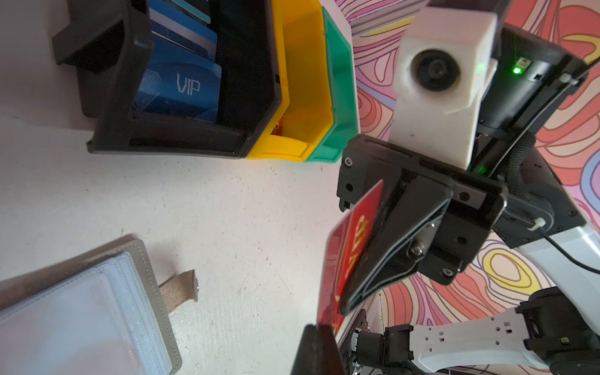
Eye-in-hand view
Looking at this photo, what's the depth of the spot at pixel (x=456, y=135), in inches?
5.3 in
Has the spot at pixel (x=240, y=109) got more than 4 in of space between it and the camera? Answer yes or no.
Yes
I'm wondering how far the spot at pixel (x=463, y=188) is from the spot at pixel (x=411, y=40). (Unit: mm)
83 mm
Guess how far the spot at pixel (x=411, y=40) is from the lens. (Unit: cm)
10.7 cm
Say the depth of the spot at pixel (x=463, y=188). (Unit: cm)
14.1 cm
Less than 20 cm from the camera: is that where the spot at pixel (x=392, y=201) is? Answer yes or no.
Yes
